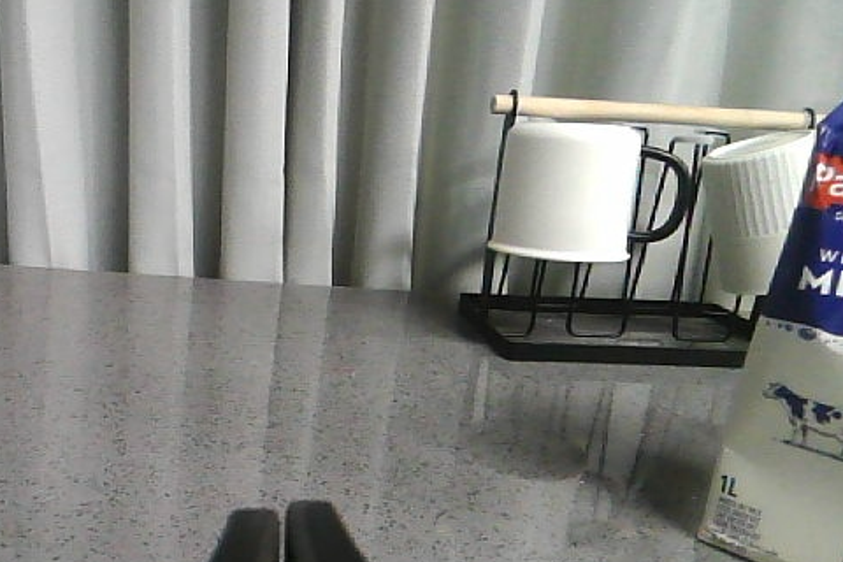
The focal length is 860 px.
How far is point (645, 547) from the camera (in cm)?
38.0
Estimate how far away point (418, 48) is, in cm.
72.8
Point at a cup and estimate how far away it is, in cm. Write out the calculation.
Location: (752, 176)
Edges: (758, 137), (758, 294)
Apparent size = 294 - 137 = 157 px
Physical size: about 10.9 cm
Depth = focal length * physical size / apparent size = 860 * 10.9 / 157 = 59.7 cm
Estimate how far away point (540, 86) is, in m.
0.769
